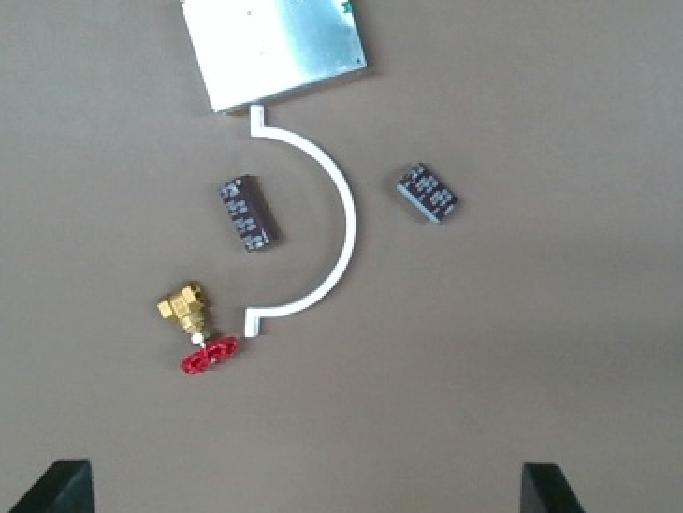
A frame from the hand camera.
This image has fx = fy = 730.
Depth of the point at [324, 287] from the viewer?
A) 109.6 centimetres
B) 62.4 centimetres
B
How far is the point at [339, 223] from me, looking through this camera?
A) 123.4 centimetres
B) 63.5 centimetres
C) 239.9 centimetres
B
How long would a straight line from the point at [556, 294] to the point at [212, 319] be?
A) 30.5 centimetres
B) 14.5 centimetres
A
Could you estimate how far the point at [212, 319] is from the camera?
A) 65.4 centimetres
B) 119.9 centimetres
A
